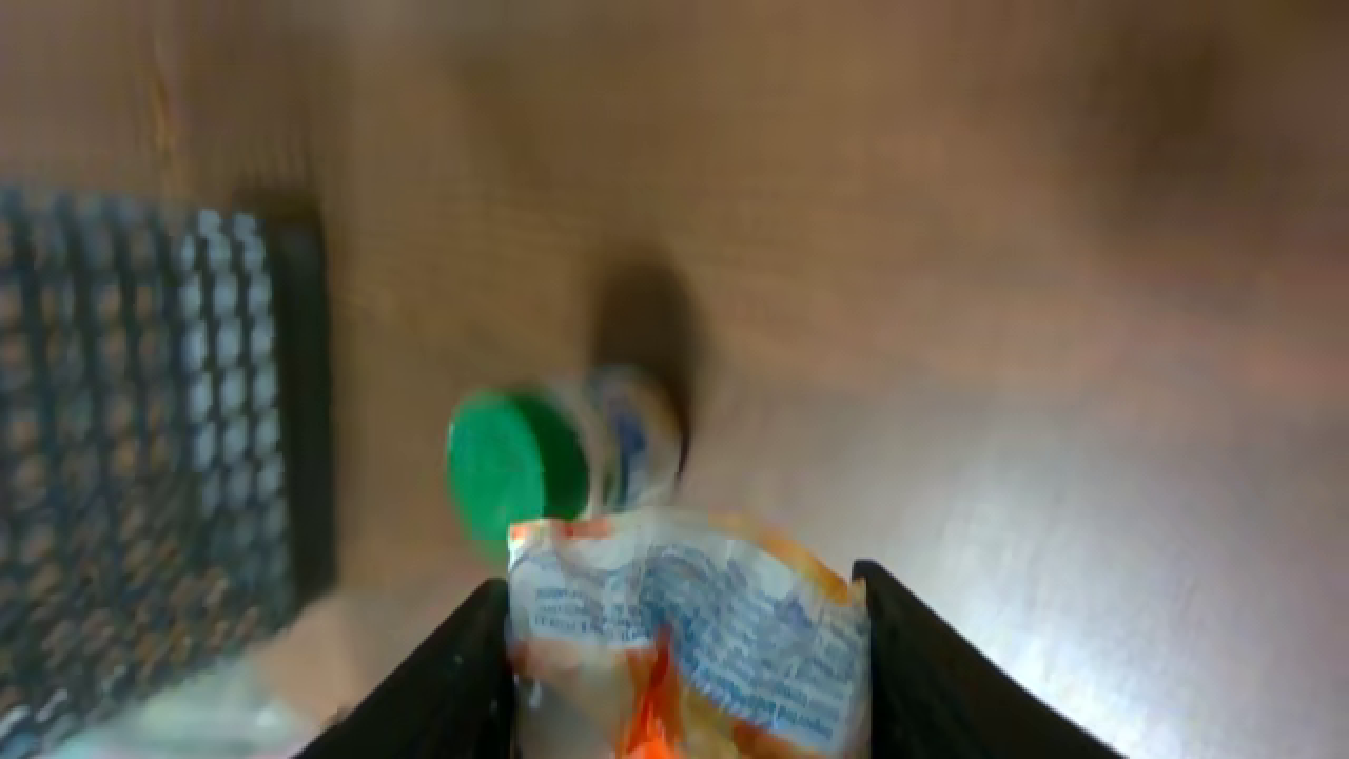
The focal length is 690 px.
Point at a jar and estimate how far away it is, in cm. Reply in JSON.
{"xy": [563, 450], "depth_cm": 25.3}
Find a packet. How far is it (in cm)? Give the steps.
Pixel: (690, 631)
Endpoints: (511, 633), (867, 633)
Span in pixels = 867 - 511 = 356 px
Actual span: about 4.0 cm
Depth = focal length * actual span / span in pixels = 690 * 4.0 / 356 = 7.8 cm
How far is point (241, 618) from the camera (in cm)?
51.8
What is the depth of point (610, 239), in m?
0.326
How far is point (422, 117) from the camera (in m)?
0.415
